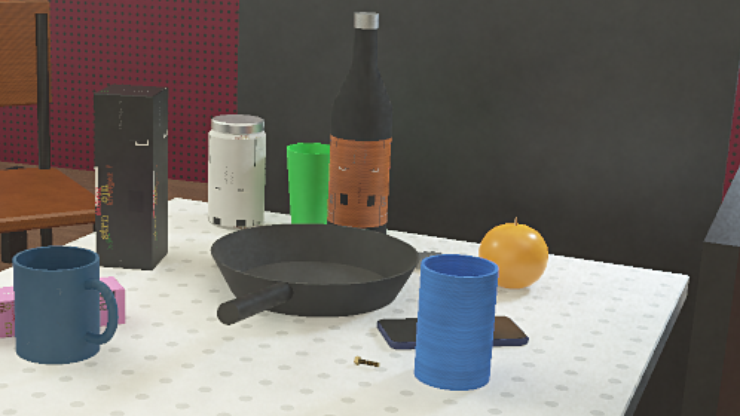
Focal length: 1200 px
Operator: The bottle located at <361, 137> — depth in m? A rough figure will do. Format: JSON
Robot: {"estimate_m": 1.5}
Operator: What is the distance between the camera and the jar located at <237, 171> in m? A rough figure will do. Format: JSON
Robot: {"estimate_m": 1.6}
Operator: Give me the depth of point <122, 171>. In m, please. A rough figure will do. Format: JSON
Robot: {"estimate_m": 1.4}
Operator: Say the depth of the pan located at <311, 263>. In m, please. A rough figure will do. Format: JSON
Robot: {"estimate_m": 1.5}
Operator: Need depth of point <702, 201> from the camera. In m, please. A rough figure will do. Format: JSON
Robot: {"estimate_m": 1.7}
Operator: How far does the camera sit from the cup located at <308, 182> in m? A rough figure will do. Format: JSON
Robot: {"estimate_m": 1.6}
